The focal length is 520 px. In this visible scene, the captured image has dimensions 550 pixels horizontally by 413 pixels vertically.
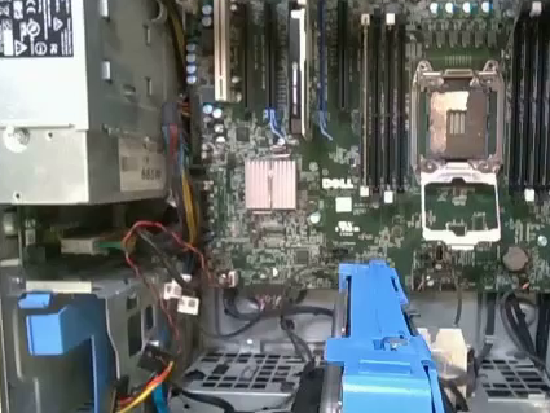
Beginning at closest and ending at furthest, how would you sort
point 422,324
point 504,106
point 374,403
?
point 374,403, point 504,106, point 422,324

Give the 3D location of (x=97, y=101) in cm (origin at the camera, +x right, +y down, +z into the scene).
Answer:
(-11.0, -6.5, 33.7)

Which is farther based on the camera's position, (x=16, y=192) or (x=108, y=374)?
(x=108, y=374)

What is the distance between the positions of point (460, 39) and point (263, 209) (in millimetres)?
221

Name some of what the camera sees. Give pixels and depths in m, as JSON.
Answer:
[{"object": "green motherboard", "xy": [352, 110], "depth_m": 0.444}, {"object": "blue-latched drive cage", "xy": [61, 348], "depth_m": 0.348}]

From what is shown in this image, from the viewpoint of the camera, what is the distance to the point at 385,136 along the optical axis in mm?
439

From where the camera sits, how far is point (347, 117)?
1.461 ft

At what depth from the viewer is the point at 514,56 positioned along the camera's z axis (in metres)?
0.419

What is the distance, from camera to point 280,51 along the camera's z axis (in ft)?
1.487

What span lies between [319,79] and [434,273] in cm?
19.6

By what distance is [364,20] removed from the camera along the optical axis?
0.419 metres

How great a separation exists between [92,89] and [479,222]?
318mm

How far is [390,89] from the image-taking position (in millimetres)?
436

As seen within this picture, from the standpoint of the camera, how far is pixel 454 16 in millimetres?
426

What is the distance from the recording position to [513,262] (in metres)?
0.427

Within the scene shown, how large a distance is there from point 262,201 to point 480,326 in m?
0.233

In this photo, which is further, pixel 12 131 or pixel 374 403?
pixel 12 131

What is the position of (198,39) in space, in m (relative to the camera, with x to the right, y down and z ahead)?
(-0.065, -0.144, 0.460)
